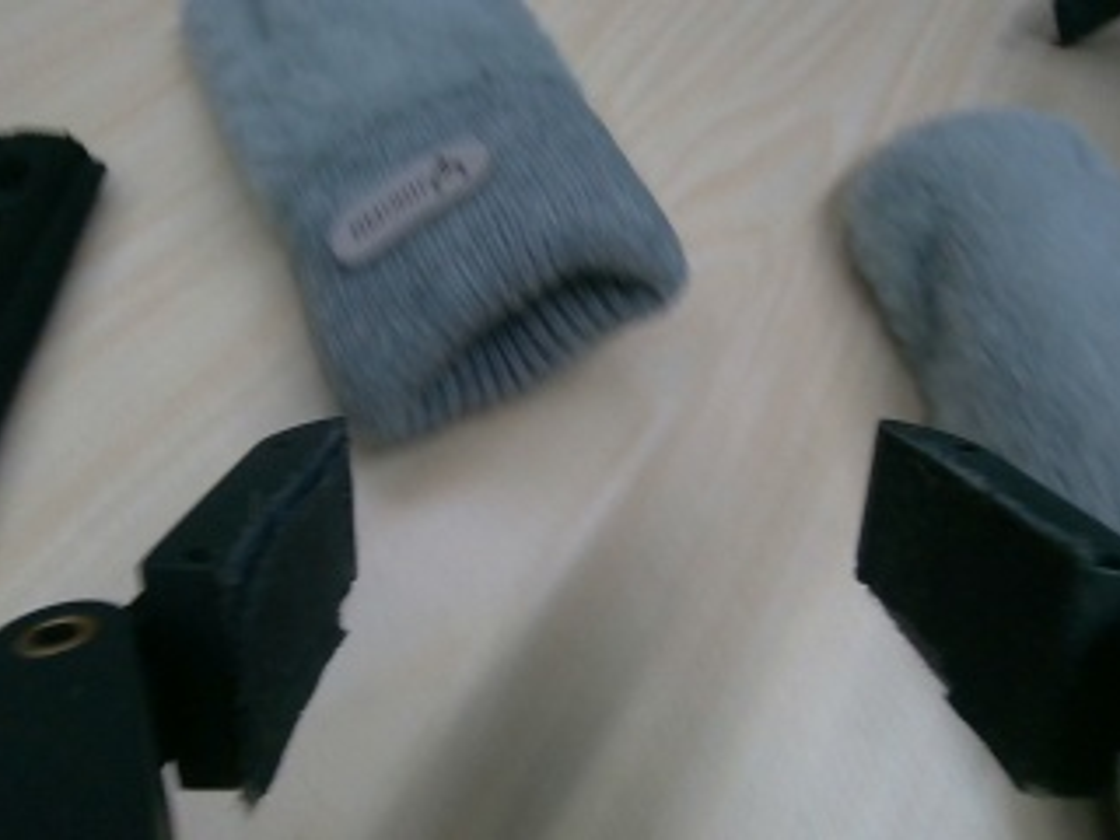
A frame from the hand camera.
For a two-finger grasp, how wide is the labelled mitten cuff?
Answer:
2.9 inches, roughly.
